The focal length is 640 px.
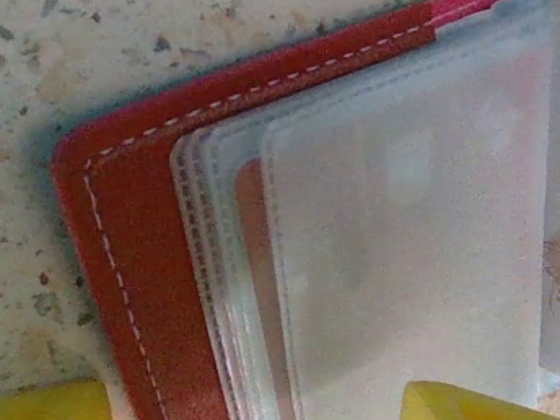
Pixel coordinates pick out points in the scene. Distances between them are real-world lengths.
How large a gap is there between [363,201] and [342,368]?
28 millimetres

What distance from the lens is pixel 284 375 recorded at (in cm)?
9.6

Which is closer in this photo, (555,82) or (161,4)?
(161,4)

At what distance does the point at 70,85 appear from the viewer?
0.240ft

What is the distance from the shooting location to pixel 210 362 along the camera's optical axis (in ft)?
0.296

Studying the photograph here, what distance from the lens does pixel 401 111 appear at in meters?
0.089

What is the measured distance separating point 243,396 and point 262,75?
47 mm

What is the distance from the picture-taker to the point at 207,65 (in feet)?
0.269

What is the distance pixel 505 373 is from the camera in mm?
128

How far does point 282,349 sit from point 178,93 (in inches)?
1.59

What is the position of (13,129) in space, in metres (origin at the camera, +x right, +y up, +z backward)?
(-0.031, 0.009, -0.071)

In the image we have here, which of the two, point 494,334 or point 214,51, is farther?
point 494,334

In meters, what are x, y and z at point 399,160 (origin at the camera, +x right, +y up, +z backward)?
(0.017, 0.007, -0.092)

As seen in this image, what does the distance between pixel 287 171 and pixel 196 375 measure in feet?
0.105

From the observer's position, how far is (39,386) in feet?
0.279

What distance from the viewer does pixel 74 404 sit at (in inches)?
3.16

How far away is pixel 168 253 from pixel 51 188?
0.017 meters

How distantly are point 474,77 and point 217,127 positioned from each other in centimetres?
4.1

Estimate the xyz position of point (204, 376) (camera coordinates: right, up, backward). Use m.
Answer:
(-0.011, -0.024, -0.091)

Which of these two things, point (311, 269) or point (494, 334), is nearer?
point (311, 269)

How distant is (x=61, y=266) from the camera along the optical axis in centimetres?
8.1
